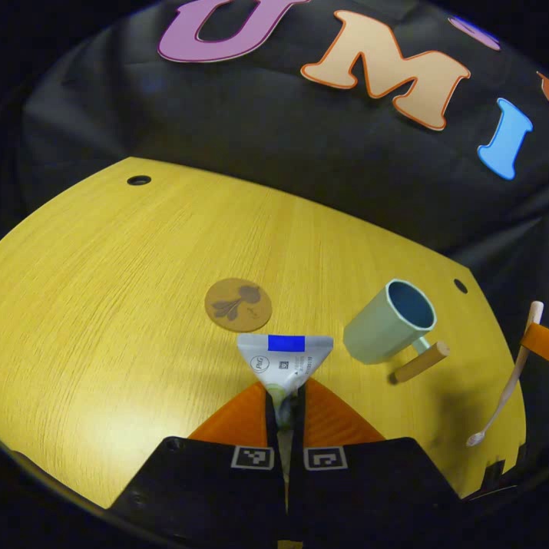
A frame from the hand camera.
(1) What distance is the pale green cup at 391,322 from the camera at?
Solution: 22.7 cm
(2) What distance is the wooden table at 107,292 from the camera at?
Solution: 22.9 cm
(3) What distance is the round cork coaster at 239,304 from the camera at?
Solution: 28.5 cm
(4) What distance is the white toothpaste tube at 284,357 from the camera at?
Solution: 12.8 cm
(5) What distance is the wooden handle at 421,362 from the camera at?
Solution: 22.4 cm
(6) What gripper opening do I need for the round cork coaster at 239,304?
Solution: 8.2 cm
